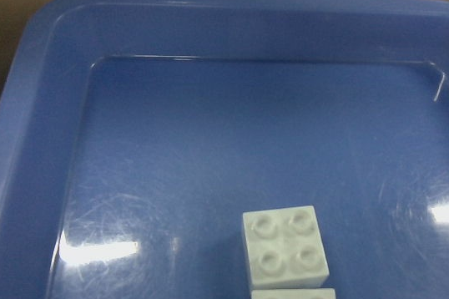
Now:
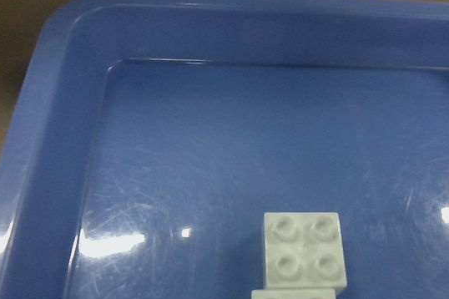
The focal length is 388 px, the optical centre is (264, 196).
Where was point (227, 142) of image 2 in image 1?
[207, 134]
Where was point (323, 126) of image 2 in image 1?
[300, 118]
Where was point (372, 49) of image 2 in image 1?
[347, 44]
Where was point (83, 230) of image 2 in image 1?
[67, 219]
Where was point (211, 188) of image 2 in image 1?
[192, 178]
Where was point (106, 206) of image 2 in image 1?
[89, 197]
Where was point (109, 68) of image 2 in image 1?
[92, 65]
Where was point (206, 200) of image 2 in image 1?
[187, 190]
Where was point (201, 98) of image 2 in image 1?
[182, 93]
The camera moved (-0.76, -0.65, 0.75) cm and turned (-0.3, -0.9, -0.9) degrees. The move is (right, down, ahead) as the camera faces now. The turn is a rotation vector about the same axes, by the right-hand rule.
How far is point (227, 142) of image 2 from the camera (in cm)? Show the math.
Match in image 1: (207, 134)
Lens distortion: small
Without the rotation = (207, 134) rotated by (0.3, 0.9, 0.9) degrees = (214, 131)
Parallax in x = 214 - 227 = -13 px
Pixels from centre = 214 - 264 = -50 px
Depth = (focal length * move right - pixels from centre * move ahead) / parallax = (388 * (-0.76) - (-50) * 0.75) / (-13) = (-294.88 - (-37.5)) / (-13) = -257.38 / (-13) = 19.8 cm
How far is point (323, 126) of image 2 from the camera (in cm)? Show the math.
Match in image 1: (300, 118)
Lens distortion: small
Without the rotation = (300, 118) rotated by (0.3, 0.9, 0.9) degrees = (307, 116)
Parallax in x = 307 - 323 = -16 px
Pixels from centre = 307 - 264 = 43 px
Depth = (focal length * move right - pixels from centre * move ahead) / parallax = (388 * (-0.76) - 43 * 0.75) / (-16) = (-294.88 - 32.25) / (-16) = -327.13 / (-16) = 20.4 cm
